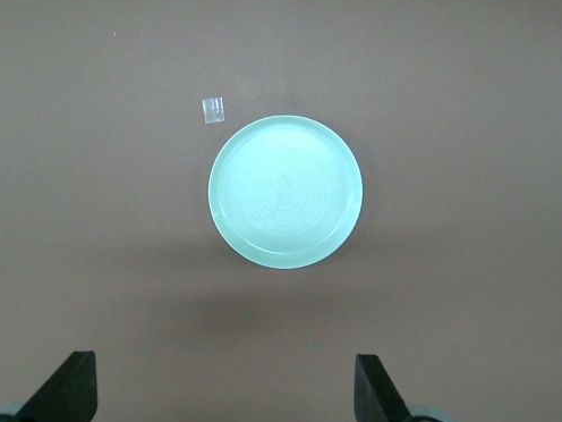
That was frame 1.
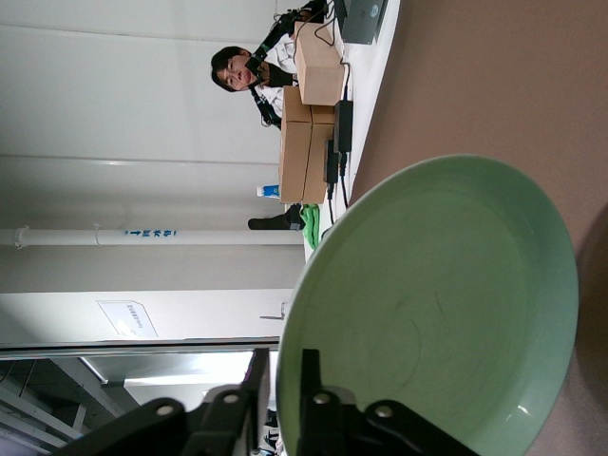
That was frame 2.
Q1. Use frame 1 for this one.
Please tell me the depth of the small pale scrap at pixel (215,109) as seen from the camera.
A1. 52.9cm

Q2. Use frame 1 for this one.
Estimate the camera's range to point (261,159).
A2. 53.5cm

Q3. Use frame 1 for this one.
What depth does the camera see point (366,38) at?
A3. 52.8cm

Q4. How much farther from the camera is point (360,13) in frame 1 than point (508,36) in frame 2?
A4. 24.9cm

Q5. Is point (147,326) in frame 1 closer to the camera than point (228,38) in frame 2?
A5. yes

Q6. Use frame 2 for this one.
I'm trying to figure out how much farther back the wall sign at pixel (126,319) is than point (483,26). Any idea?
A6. 253.3cm

